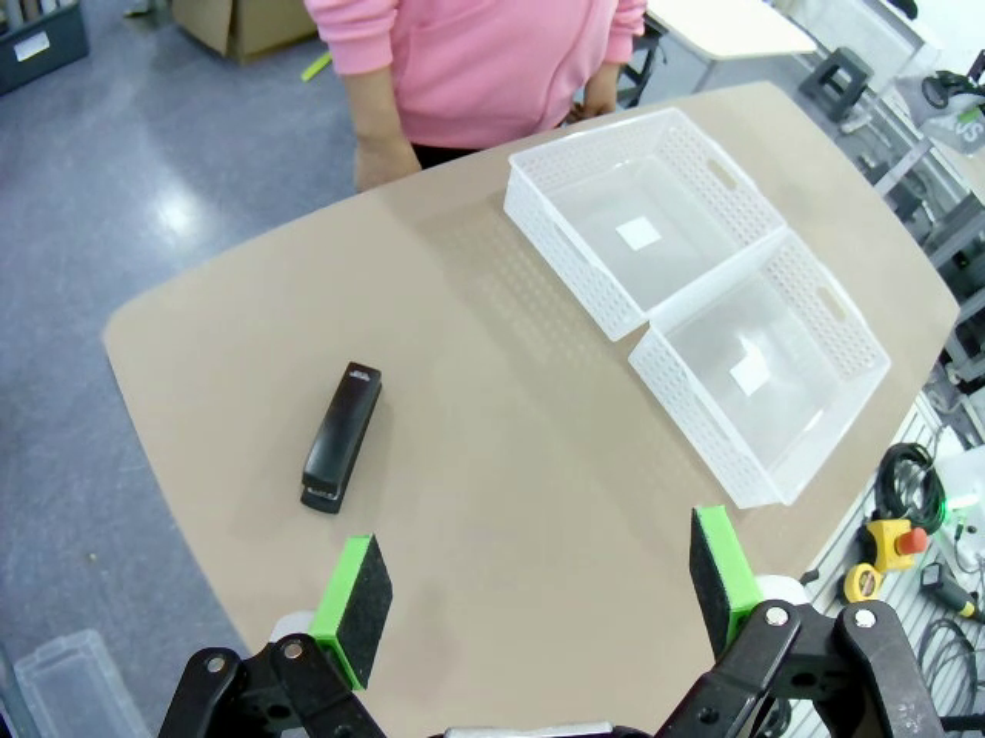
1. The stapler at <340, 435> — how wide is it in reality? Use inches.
Probably around 1.3in.
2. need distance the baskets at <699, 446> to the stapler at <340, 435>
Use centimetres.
Best guess: 33.7cm.
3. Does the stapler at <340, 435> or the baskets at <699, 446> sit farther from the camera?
The baskets, I'd say.
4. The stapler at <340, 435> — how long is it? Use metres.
Estimated 0.119m.
